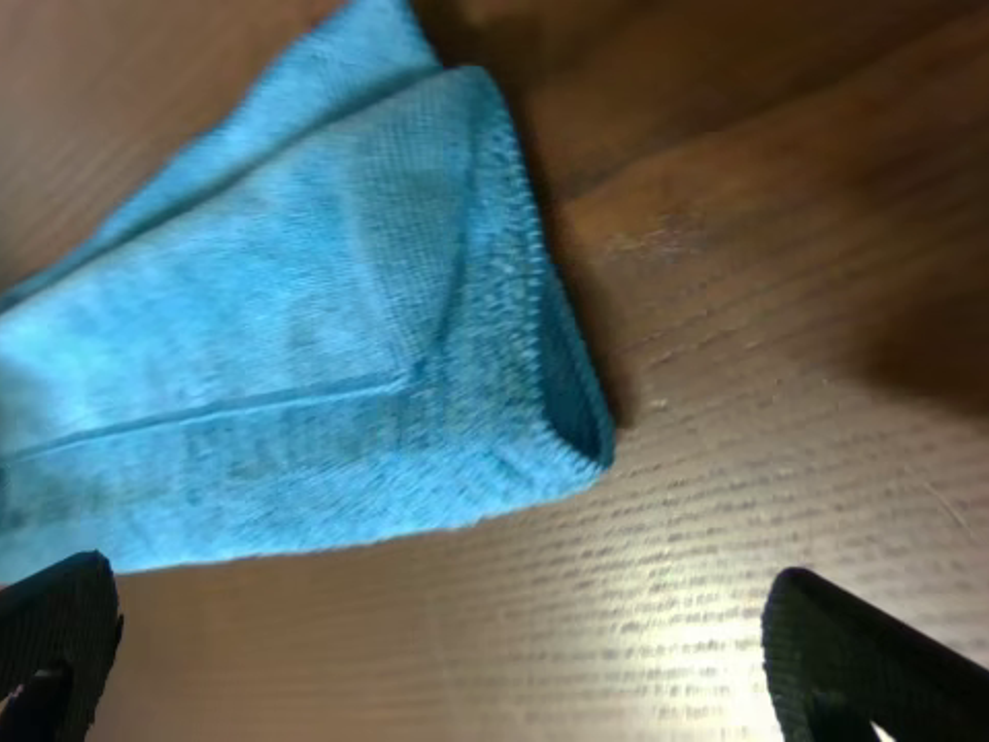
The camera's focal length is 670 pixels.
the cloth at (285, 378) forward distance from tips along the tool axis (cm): 9
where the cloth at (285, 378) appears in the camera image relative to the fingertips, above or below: above
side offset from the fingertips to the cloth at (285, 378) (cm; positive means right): -4
